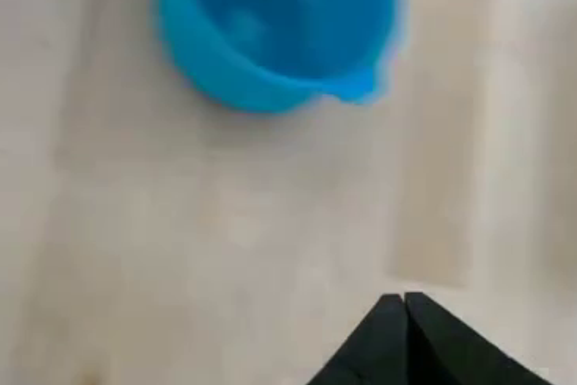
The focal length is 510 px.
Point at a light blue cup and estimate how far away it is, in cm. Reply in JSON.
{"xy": [275, 5], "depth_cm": 22.1}
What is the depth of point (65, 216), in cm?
17.9
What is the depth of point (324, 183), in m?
0.228
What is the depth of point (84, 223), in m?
0.181
